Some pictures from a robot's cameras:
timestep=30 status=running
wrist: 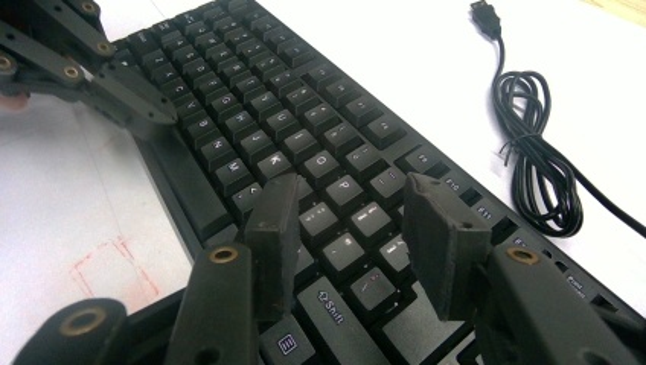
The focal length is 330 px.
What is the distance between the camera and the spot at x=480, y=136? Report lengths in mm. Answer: 199 mm.
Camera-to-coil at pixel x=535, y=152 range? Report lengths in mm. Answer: 174 mm.
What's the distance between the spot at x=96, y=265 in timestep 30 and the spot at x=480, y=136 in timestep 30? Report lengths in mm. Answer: 221 mm.
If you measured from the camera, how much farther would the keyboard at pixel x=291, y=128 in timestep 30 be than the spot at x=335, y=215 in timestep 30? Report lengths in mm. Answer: 28 mm.
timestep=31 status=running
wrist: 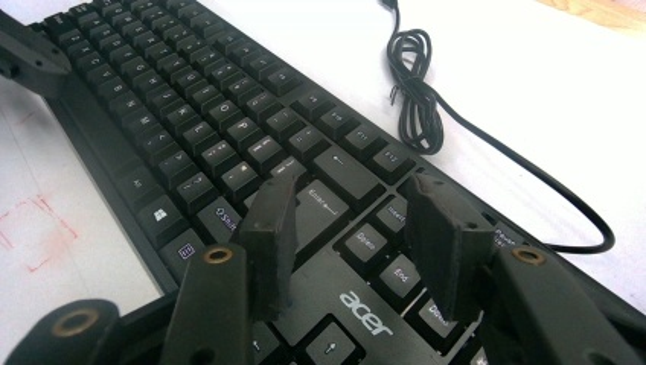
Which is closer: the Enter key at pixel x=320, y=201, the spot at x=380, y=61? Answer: The Enter key at pixel x=320, y=201.
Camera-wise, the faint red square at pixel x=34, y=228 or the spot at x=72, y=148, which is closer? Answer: The faint red square at pixel x=34, y=228.
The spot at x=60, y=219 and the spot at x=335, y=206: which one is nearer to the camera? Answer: The spot at x=335, y=206.
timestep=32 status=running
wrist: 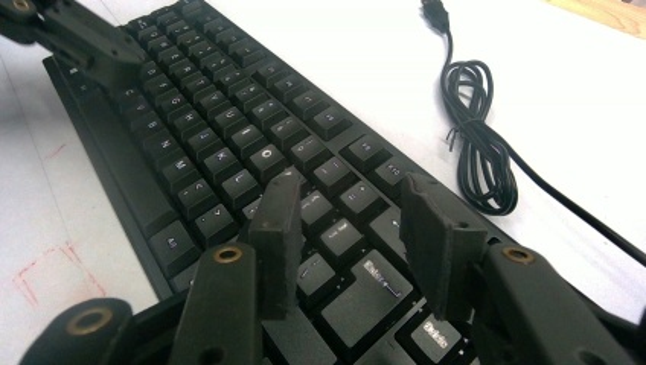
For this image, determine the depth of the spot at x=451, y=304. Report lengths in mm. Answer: 76 mm.
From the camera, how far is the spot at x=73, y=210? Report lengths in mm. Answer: 178 mm.
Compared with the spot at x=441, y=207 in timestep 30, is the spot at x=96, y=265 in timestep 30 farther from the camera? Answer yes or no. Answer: Yes.
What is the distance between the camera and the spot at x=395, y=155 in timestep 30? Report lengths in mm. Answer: 169 mm.
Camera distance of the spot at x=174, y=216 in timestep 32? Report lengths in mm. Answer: 152 mm.
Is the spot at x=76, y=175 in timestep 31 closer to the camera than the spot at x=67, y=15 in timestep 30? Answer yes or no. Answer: No.
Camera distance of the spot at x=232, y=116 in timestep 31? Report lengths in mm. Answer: 181 mm.
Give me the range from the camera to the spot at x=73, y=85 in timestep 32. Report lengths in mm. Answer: 213 mm.
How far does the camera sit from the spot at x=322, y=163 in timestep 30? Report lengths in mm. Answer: 164 mm.
